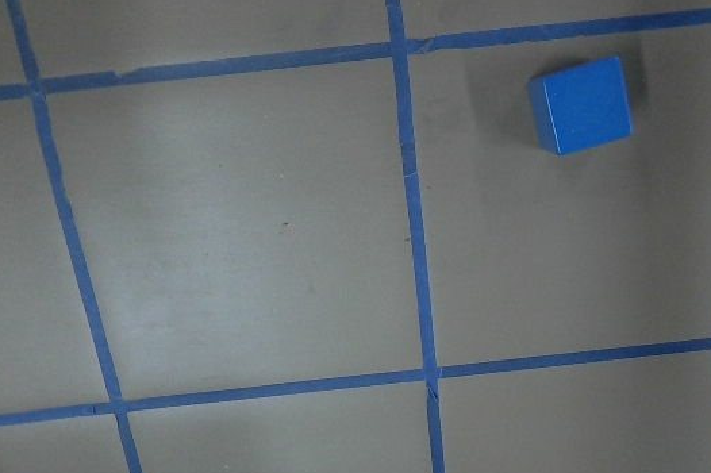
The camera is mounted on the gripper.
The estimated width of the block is 60 mm.
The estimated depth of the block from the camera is 390 mm.
